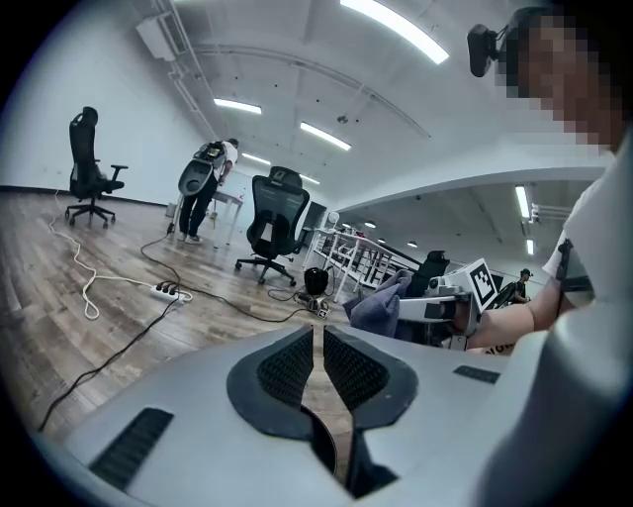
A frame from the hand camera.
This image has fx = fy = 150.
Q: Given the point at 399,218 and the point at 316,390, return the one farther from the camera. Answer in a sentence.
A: The point at 399,218, it's more distant.
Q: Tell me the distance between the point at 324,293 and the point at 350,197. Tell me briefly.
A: Close to 4.22 m.
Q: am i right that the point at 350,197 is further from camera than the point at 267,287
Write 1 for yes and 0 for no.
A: 1
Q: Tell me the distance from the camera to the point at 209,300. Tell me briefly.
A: Somewhere near 0.79 m.
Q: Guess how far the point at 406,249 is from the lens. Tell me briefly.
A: Roughly 4.94 m from the viewpoint.
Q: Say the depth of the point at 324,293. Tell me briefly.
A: 1.74 m, roughly.
